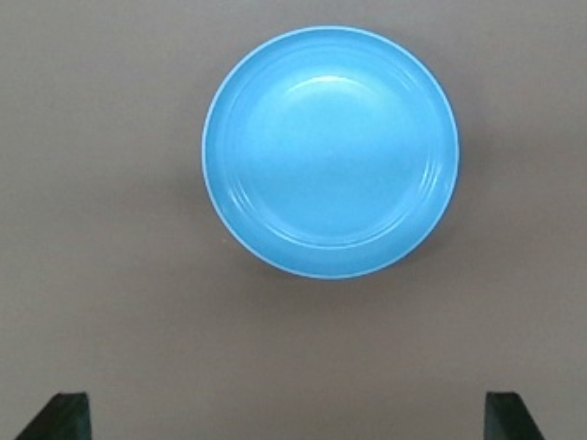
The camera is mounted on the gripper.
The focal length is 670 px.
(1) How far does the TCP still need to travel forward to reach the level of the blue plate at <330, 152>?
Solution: 36.7 cm
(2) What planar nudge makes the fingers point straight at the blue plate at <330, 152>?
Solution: 0.9 cm right, then 3.1 cm up
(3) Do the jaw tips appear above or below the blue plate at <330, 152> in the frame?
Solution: below
